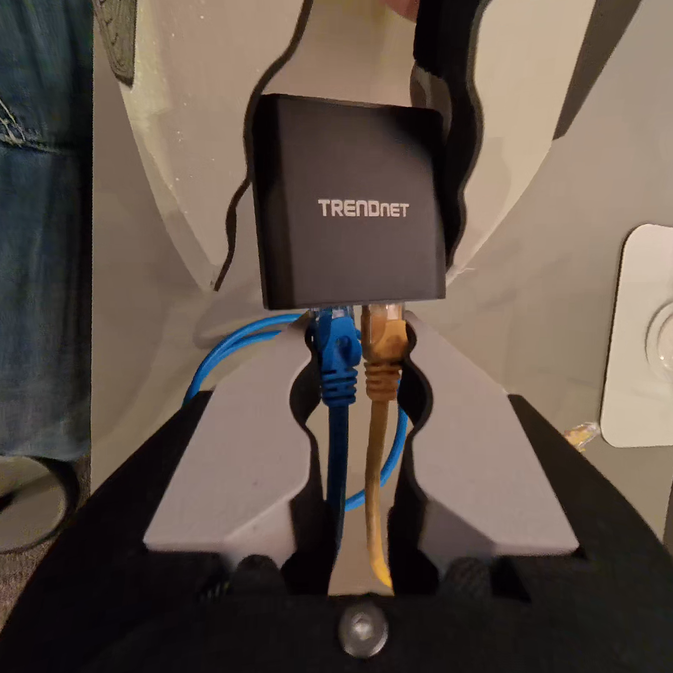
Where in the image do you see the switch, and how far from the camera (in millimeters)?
[348,194], 106 millimeters

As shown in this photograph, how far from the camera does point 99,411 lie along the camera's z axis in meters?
0.287

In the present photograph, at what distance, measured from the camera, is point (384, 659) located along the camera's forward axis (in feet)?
0.149

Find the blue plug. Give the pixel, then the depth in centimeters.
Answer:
[336,356], 11.3 centimeters

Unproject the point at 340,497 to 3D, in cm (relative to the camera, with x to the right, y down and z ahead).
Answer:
(0.2, 5.0, 12.1)

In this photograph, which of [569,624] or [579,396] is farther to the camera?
[579,396]

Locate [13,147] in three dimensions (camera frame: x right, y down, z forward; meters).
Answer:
(-0.202, -0.118, 0.275)

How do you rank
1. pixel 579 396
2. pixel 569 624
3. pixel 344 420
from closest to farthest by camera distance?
pixel 569 624
pixel 344 420
pixel 579 396

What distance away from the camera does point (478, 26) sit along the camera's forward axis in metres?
0.084

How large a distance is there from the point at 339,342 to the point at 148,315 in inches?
8.65

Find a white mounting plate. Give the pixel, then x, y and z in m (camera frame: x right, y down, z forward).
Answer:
(671,340), at (0.347, 0.006, 0.395)

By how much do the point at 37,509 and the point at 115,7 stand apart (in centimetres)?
109.3

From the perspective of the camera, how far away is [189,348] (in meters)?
0.298

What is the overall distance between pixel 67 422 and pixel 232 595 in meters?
0.326

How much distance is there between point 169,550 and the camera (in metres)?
0.062

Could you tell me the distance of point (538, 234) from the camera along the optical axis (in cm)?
36.0

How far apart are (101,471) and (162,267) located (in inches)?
5.86

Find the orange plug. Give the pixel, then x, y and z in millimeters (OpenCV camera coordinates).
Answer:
[381,340], at (14, 2, 117)

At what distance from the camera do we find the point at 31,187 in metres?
0.286

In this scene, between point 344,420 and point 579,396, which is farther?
point 579,396

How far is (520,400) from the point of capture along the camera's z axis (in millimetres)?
89
